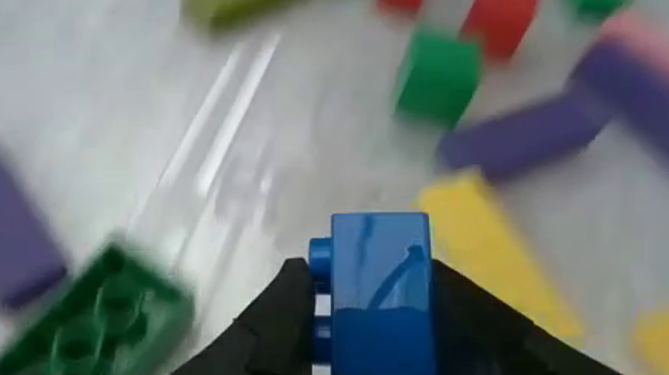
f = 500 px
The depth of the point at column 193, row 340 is 0.161 m.
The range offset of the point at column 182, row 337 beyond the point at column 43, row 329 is 0.024 m.
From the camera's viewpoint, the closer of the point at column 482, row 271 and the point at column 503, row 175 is the point at column 482, row 271.
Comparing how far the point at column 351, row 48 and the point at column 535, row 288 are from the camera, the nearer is the point at column 535, row 288.
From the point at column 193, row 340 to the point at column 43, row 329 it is 0.046 m.
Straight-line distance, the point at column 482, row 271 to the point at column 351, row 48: 0.135 m.
